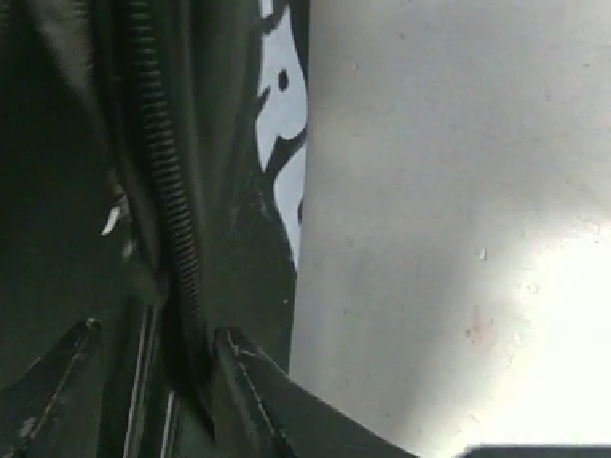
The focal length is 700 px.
In terms of distance to the camera, between the surface at (374, 160) and the surface at (555, 112) the larger belongs to the surface at (374, 160).
The camera sees the surface at (423, 418) at a depth of 244 mm.
The distance between the lens and the surface at (525, 324) is 218 mm.
The depth of the surface at (482, 248) is 223 mm.
From the lens, the surface at (468, 123) is about 221 mm away.
The picture puts the surface at (469, 102) at a depth of 220 mm.
The real-world distance between the surface at (423, 418) and the surface at (374, 160) is approximately 89 mm.
The direct distance between the surface at (525, 324) and the surface at (482, 248) works out to 25 mm.
